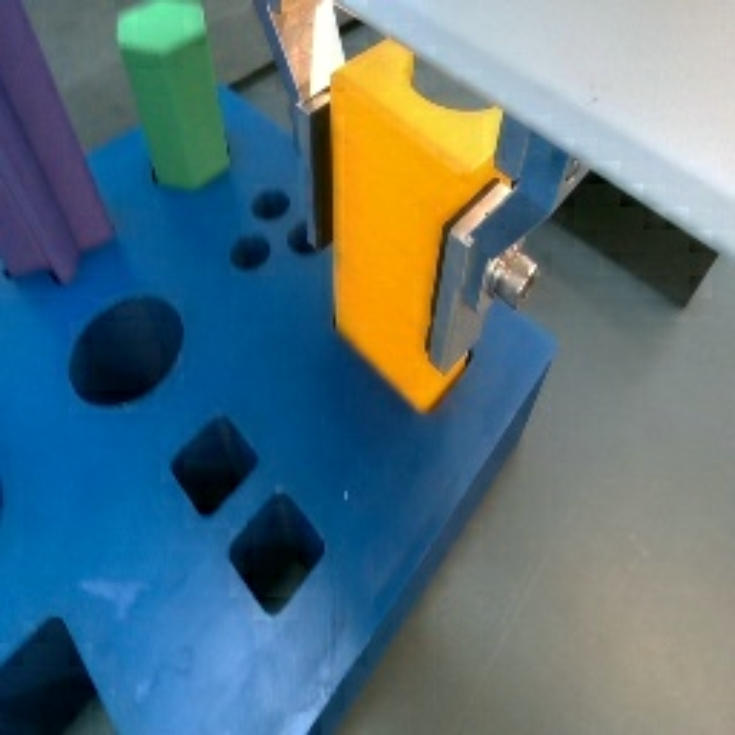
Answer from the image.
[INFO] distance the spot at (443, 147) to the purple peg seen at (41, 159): 15 cm
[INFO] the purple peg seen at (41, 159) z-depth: 16 cm
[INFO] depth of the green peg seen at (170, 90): 19 cm
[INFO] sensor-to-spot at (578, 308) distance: 25 cm
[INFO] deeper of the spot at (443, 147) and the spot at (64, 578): the spot at (64, 578)
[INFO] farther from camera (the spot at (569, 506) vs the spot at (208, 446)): the spot at (569, 506)
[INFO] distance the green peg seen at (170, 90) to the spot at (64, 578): 14 cm
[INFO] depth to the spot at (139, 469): 14 cm
